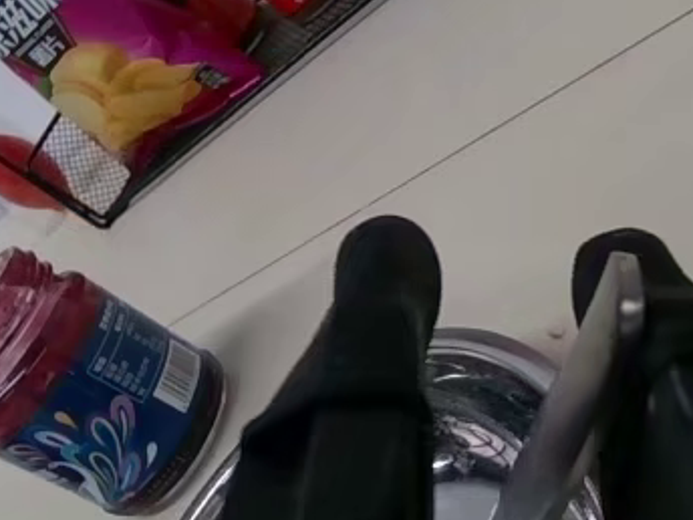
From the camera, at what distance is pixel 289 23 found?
515 millimetres

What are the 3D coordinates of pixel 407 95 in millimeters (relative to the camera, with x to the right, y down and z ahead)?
(26, -68, 324)

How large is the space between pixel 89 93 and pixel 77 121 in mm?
34

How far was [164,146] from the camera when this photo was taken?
21.01 inches

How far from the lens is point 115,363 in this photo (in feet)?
0.83

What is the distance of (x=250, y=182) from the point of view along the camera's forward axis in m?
0.40

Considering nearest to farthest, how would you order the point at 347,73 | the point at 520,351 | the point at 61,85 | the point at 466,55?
1. the point at 520,351
2. the point at 466,55
3. the point at 347,73
4. the point at 61,85

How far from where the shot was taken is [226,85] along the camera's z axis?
48.8cm

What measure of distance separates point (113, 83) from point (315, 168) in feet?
0.62

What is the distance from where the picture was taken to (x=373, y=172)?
11.95 inches

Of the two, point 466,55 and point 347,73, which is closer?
point 466,55

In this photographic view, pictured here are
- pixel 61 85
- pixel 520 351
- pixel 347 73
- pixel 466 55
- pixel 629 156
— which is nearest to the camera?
pixel 520 351

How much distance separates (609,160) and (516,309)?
48 mm

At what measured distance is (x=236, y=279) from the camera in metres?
0.34

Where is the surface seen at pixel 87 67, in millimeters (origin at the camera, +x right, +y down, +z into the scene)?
(-151, -114, 473)

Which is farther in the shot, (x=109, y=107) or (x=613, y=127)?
(x=109, y=107)

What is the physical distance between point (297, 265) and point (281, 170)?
84 mm

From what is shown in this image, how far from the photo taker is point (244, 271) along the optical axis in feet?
1.11

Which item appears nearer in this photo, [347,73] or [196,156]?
[347,73]

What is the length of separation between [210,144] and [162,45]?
0.07m

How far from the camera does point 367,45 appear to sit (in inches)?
15.48

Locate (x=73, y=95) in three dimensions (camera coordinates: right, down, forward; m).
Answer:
(-0.165, -0.101, 0.492)

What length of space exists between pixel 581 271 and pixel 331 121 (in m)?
0.29
